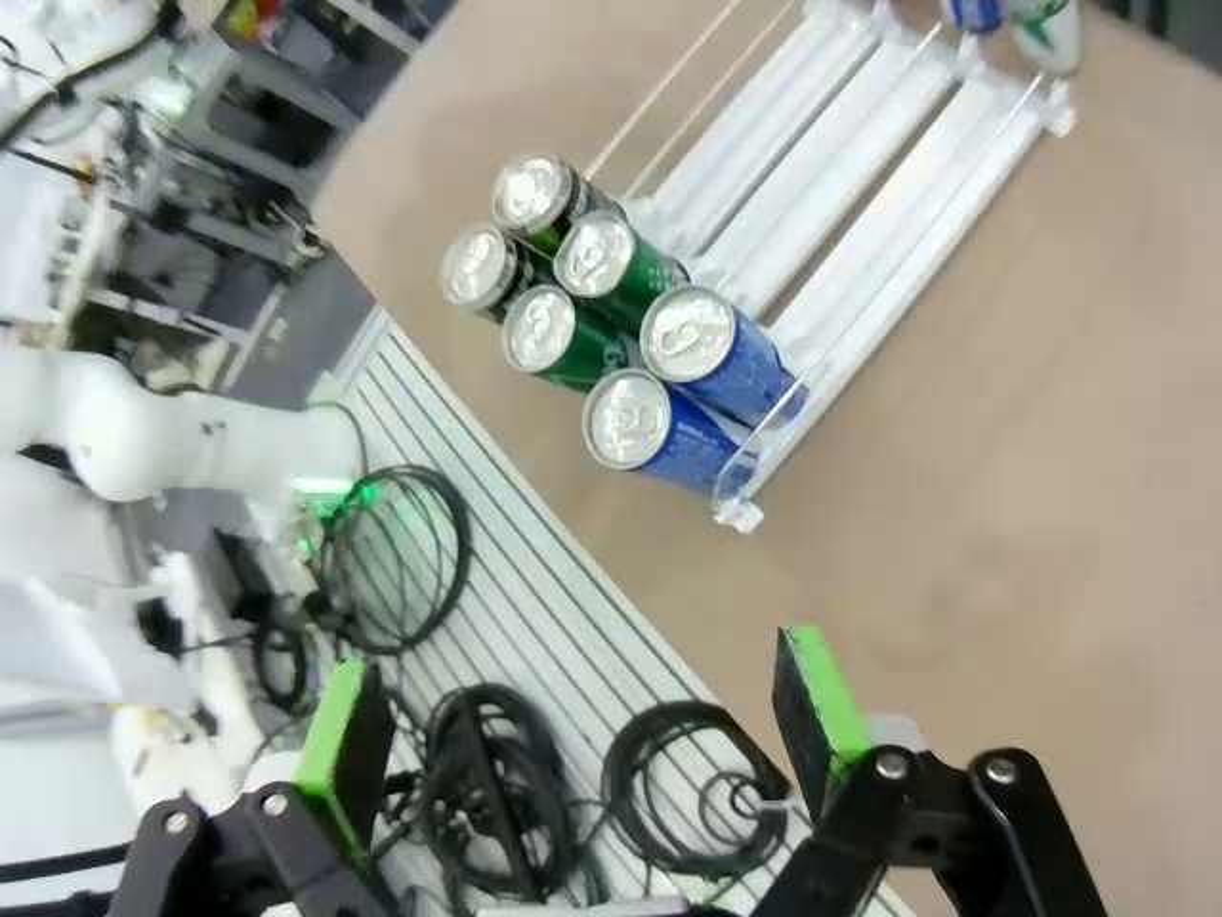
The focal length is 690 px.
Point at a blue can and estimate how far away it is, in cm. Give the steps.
Position in the image: (638, 425)
Edge pixels: (633, 470), (681, 394)
Size in pixels = √((681 - 633)² + (470 - 394)²) = 90 px
Real size ≈ 4.6 cm
Depth = focal length × real size / size in pixels = 690 × 4.6 / 90 = 35.3 cm
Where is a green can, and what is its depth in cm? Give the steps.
Position in the image: (558, 342)
Edge pixels: (542, 375), (584, 309)
Size in pixels = √((584 - 542)² + (375 - 309)²) = 78 px
Real size ≈ 4.4 cm
Depth = focal length × real size / size in pixels = 690 × 4.4 / 78 = 38.9 cm
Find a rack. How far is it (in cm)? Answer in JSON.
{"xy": [875, 134], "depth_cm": 43.2}
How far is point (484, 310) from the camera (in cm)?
42.2
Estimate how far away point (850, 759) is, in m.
0.10
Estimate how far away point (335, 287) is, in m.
2.23
